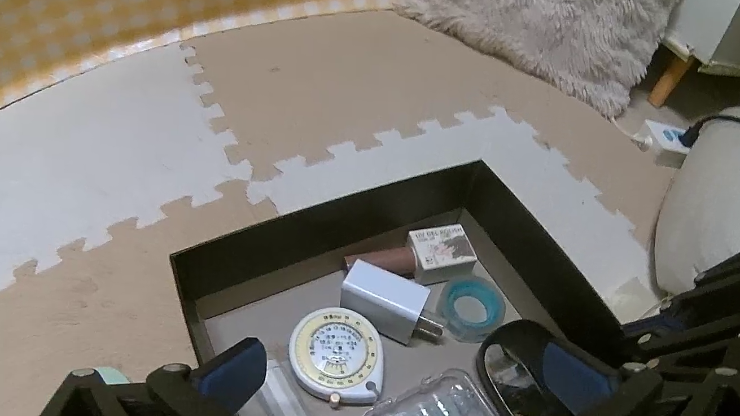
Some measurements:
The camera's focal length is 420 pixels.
Which direction, right or left as seen in the image, should the round white tape measure be nudged to get it closer to the blue tape roll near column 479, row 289?
1) right
2) left
1

Does nudging the blue tape roll toward the right edge of the picture mean closing in on the round white tape measure sideways?
1) yes
2) no
2

